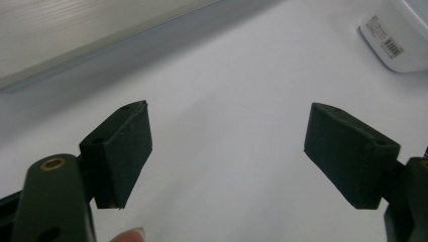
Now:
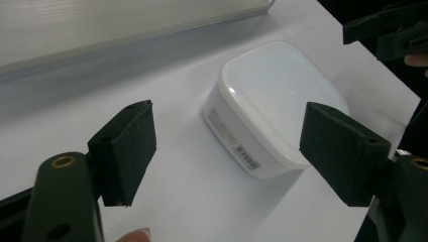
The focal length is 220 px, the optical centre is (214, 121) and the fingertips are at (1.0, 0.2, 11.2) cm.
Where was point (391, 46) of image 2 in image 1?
out of view
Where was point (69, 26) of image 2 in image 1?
[75, 24]
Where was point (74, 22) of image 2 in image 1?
[80, 19]
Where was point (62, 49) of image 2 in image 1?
[72, 48]
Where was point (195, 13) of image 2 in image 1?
out of view
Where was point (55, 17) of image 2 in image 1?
[61, 17]
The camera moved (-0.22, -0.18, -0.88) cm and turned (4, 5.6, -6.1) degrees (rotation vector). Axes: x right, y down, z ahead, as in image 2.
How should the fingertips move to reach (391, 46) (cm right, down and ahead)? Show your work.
In image 1: out of view, so can't triangulate
Depth by eye ≈ 21.5 cm
Right of the camera ≈ 17.5 cm
Down from the camera ≈ -7.4 cm
From the fingertips = (right, down, depth) - fingertips = (17.5, -7.4, 21.5) - (1.0, 0.2, 11.2) = (16.5, -7.6, 10.3) cm
Between the fingers? no
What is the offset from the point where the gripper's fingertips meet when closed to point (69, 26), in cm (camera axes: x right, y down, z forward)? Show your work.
In image 1: (75, 24)
Lens distortion: small, but the point shifts too little to triangulate reliably
Depth by eye ≈ 20.9 cm
Right of the camera = (x - centre x) * depth / focal length = (69 - 214) * 20.9 / 220 = -13.8 cm
Down from the camera = (y - centre y) * depth / focal length = (26 - 121) * 20.9 / 220 = -9.0 cm
From the fingertips = (right, down, depth) - fingertips = (-13.8, -9.0, 20.9) - (1.0, 0.2, 11.2) = (-14.8, -9.2, 9.7) cm
Between the fingers? no
